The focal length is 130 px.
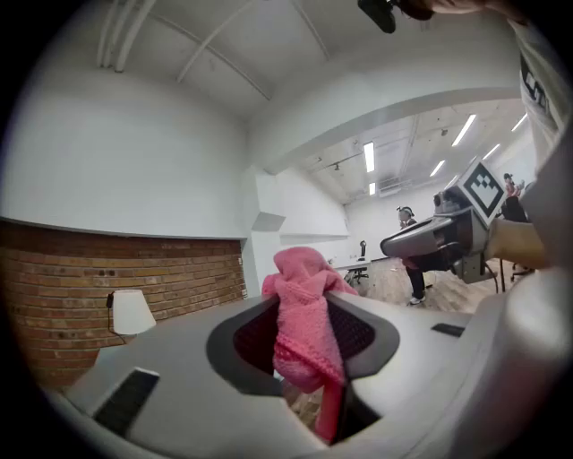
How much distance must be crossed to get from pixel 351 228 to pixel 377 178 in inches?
84.00

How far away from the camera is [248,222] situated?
3.953 ft

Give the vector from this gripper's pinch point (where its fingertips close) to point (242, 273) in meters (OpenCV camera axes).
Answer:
(-0.492, 0.399, 1.087)

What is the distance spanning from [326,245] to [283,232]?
1847mm

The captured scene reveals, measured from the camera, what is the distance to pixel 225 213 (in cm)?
106.6

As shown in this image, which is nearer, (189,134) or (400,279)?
(189,134)

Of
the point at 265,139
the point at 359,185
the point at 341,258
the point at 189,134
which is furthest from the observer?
the point at 359,185

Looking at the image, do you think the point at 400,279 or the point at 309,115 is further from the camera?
the point at 400,279

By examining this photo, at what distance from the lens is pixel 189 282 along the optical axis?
78.9cm

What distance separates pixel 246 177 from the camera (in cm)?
126.8

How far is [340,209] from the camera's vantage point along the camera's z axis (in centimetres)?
496.4

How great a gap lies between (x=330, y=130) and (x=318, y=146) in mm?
200

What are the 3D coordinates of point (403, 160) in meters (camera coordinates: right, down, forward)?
(3.339, -2.013, 3.176)

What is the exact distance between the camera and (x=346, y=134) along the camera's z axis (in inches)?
38.47

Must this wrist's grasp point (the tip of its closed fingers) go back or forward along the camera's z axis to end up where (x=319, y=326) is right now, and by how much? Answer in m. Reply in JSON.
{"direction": "back", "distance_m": 0.023}

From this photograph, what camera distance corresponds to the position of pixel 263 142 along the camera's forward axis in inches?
51.45

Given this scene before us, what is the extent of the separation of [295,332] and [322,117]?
1.35m

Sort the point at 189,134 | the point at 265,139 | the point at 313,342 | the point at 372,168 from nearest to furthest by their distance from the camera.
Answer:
the point at 313,342
the point at 189,134
the point at 265,139
the point at 372,168

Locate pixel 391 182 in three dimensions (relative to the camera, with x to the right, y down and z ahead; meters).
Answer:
(3.696, -1.649, 4.288)

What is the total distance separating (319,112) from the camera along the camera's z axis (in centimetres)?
96.7

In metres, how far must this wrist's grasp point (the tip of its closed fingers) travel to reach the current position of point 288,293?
0.02

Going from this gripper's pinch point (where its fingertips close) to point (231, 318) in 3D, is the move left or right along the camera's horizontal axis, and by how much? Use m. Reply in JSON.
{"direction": "left", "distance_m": 0.042}

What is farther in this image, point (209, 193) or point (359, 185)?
point (359, 185)

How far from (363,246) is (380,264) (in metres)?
1.79

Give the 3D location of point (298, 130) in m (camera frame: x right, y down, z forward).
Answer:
(0.049, -0.873, 1.078)

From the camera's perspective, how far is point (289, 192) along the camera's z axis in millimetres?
2084

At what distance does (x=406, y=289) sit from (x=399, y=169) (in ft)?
12.61
